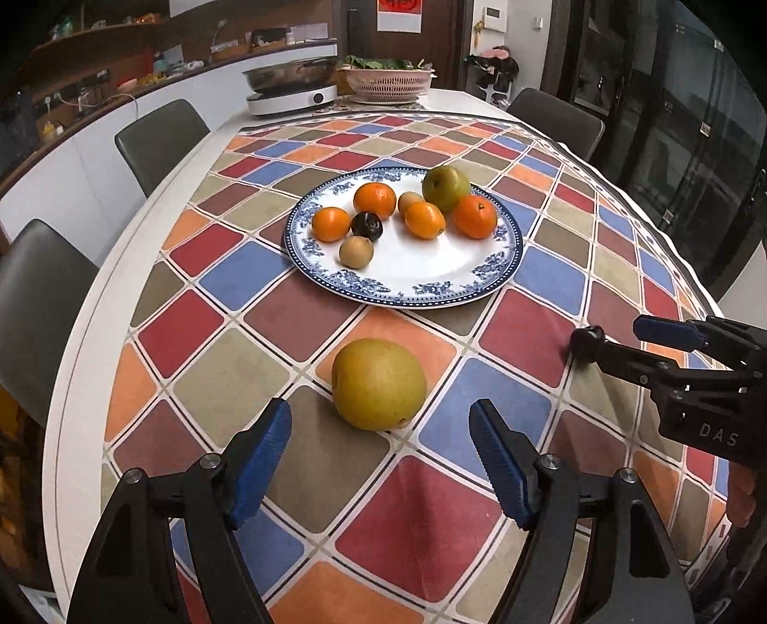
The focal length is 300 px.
Prompt: If the picture were mirrored top-to-bottom, would the yellow pear then sit nearer the top edge than the hotpot cooker?
Response: Yes.

Prompt: Going from the top of the image toward the bottom, which do you get to later: the hotpot cooker or the yellow pear?
Response: The yellow pear.

